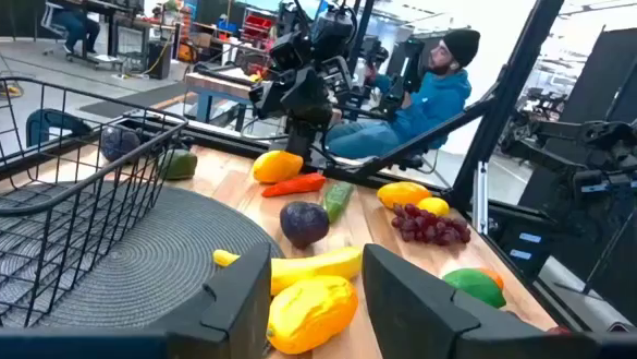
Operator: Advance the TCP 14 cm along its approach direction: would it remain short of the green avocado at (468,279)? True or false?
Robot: true
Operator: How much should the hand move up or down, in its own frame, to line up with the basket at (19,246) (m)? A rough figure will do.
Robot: 0.10 down
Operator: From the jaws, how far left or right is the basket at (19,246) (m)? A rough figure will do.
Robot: 0.27 left
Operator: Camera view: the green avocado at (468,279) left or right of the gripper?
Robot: right
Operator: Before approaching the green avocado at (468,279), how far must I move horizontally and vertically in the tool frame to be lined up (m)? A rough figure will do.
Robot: 0.20 right, then 0.17 down
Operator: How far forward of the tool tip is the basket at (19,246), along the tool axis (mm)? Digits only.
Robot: 205
